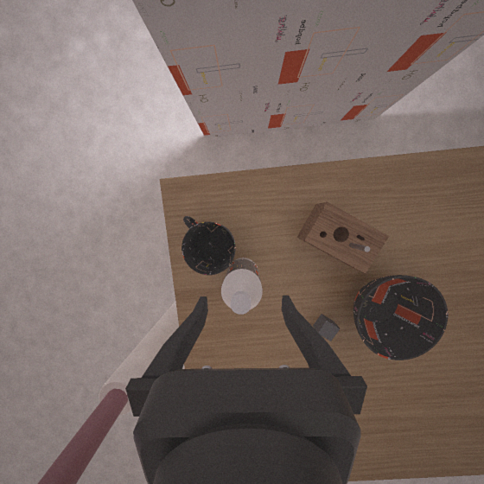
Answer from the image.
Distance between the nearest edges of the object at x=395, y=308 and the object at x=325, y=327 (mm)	33 millimetres
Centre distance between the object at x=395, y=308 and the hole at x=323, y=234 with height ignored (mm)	212 millimetres
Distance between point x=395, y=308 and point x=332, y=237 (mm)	241 millimetres
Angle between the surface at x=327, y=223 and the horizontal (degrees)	0 deg
